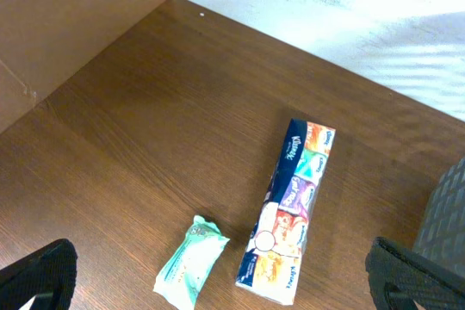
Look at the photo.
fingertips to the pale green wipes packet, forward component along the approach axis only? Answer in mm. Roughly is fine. 193 millimetres
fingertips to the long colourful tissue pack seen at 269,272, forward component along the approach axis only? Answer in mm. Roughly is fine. 179 millimetres
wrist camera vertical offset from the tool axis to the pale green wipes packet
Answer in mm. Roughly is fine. down by 234 millimetres
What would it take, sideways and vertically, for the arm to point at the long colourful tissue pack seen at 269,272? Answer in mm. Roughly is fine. right by 46 millimetres; down by 213 millimetres
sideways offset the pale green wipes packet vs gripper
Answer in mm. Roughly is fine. left by 66 millimetres
